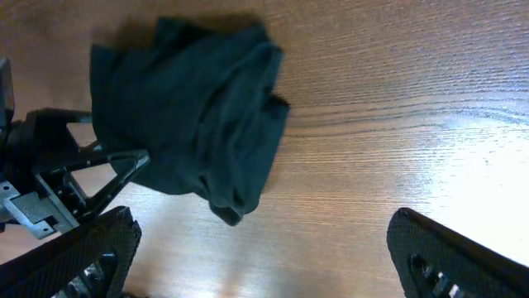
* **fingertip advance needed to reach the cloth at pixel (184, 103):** 6.5 in
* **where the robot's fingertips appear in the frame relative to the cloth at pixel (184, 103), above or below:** below
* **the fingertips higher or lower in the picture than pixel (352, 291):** higher
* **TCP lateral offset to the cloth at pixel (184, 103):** 2.8 in to the left
